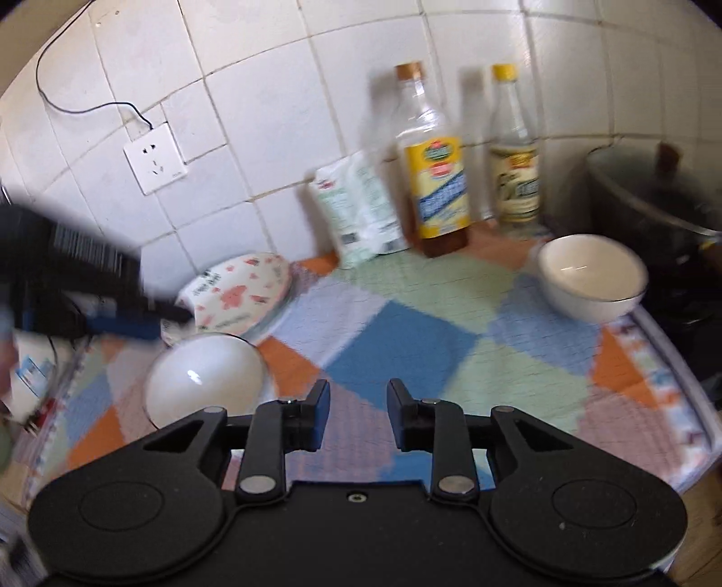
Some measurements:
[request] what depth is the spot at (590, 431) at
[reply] approximately 21.9 cm
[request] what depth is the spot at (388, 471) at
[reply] approximately 25.0 cm
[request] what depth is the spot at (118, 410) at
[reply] approximately 38.2 cm
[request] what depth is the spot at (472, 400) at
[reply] approximately 28.0 cm
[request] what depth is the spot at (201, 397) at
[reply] approximately 29.7 cm
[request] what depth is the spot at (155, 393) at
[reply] approximately 26.6 cm
